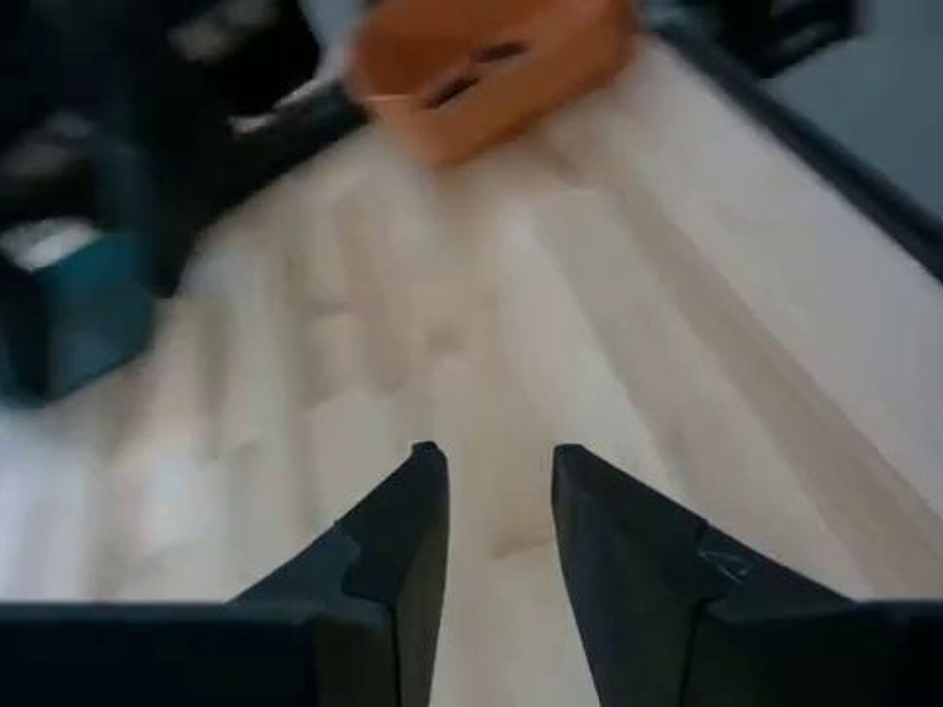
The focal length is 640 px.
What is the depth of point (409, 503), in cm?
8.1
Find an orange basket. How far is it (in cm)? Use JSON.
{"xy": [427, 67], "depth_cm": 53.6}
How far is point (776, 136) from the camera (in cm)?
36.9
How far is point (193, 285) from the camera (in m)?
0.58
